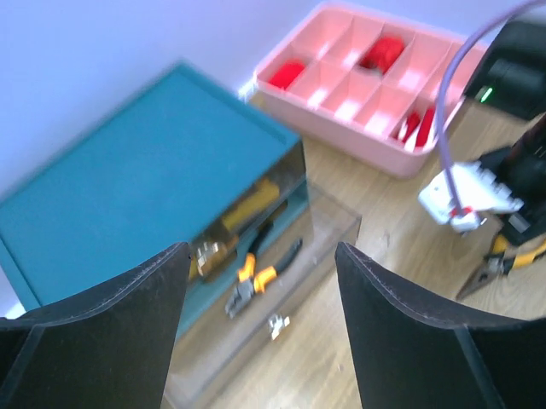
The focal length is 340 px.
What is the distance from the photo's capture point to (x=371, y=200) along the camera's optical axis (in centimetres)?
50.5

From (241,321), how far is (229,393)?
3.41 inches

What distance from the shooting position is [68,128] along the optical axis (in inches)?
16.93

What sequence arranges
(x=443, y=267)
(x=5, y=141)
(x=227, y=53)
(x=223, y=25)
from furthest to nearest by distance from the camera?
(x=227, y=53)
(x=223, y=25)
(x=443, y=267)
(x=5, y=141)

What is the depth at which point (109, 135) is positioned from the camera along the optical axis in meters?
0.424

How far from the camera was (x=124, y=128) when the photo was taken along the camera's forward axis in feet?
1.397

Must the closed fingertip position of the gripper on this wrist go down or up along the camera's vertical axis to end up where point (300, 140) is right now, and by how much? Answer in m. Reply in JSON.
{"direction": "up", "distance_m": 0.096}

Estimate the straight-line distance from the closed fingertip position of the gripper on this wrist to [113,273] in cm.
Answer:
24.5

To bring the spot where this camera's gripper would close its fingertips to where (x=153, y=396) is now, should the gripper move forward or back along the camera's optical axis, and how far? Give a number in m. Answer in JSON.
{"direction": "back", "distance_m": 0.042}

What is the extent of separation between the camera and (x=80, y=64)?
1.318 ft

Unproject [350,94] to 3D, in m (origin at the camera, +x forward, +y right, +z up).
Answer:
(0.589, 0.133, 0.203)

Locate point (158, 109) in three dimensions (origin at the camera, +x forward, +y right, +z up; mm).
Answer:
(433, -152, 129)

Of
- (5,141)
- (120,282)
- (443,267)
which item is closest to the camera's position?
(120,282)

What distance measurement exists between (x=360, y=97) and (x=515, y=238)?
0.353m

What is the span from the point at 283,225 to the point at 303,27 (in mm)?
361

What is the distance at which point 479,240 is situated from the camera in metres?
0.453

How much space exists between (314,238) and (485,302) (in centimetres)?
23.3

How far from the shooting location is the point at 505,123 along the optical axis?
532mm

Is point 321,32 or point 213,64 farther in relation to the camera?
point 321,32

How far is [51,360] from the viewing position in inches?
2.36

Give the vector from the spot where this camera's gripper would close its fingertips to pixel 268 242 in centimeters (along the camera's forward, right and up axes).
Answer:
(34.5, -0.4, -3.1)

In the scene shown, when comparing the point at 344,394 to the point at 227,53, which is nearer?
the point at 344,394

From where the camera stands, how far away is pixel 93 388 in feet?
0.240

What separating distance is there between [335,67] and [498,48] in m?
0.337

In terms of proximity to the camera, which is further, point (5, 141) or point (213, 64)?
point (213, 64)

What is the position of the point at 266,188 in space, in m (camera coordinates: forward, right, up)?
(0.412, -0.011, 0.024)

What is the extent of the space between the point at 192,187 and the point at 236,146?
0.069 metres
